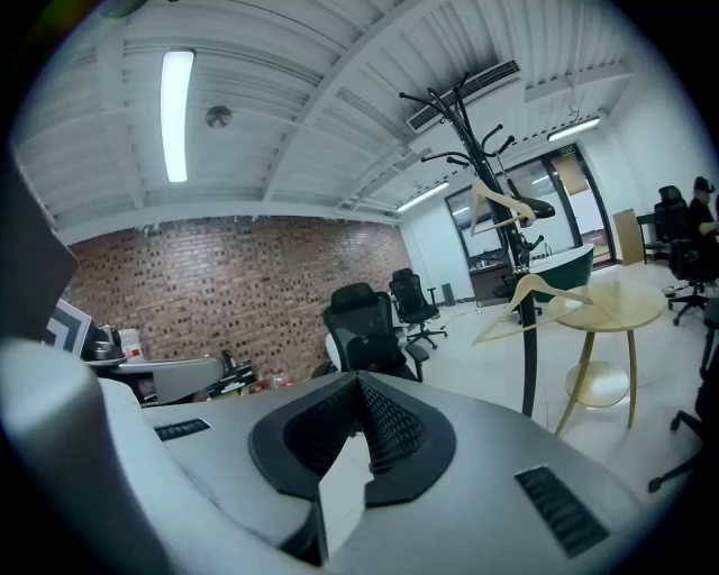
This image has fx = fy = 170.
[INFO] camera depth of the stand located at <509, 236>: 0.49 m
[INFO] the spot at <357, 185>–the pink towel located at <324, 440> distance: Not in view
